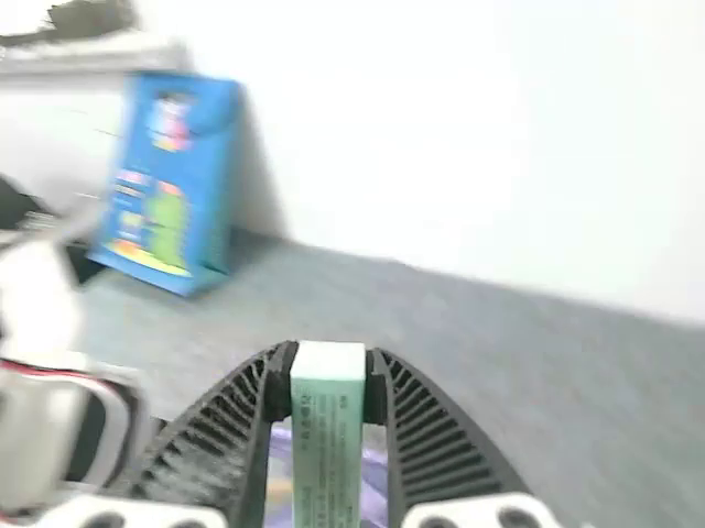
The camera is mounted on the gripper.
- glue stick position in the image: not in the image
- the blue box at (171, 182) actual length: 10.9 inches
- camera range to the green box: 4.7 inches
